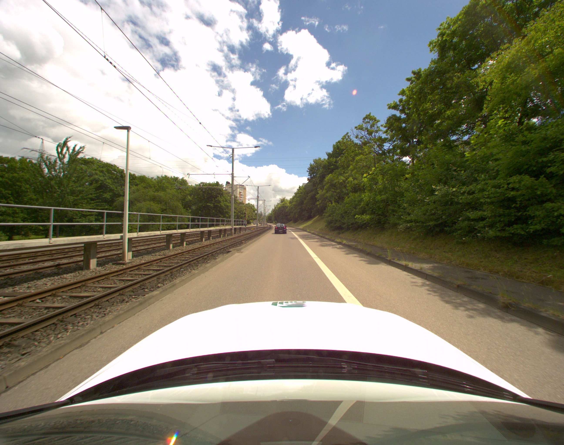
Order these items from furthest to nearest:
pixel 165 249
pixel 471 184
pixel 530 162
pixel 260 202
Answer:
pixel 260 202, pixel 165 249, pixel 471 184, pixel 530 162

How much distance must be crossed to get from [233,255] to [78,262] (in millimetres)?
5848

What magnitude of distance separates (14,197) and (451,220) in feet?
199

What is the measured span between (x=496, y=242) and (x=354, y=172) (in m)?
10.2

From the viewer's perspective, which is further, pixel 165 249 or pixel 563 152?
pixel 165 249

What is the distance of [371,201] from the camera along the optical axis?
15435mm

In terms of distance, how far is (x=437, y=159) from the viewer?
29.5 feet

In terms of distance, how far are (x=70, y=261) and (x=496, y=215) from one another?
14.3 metres

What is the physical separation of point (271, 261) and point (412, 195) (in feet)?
25.5

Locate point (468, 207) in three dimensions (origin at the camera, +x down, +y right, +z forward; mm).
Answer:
(-497, 6727, 7762)

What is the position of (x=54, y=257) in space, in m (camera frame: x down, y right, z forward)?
(1.67, -10.88, 9.94)

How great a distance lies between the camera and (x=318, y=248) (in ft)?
41.6

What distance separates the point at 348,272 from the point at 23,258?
43.8ft

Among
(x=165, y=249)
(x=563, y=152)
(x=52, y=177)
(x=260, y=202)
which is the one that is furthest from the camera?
(x=260, y=202)

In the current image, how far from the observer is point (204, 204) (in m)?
77.9

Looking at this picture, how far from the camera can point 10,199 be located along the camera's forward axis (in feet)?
116

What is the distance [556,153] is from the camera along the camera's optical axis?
4.83 m

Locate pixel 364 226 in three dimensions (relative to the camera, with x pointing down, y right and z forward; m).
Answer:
(0.42, 6.21, 16.61)

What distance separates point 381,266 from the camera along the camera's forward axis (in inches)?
278

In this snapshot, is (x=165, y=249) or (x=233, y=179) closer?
(x=165, y=249)

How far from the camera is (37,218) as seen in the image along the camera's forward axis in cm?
3729

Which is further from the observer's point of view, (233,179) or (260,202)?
(260,202)

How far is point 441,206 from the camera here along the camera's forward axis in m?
7.68
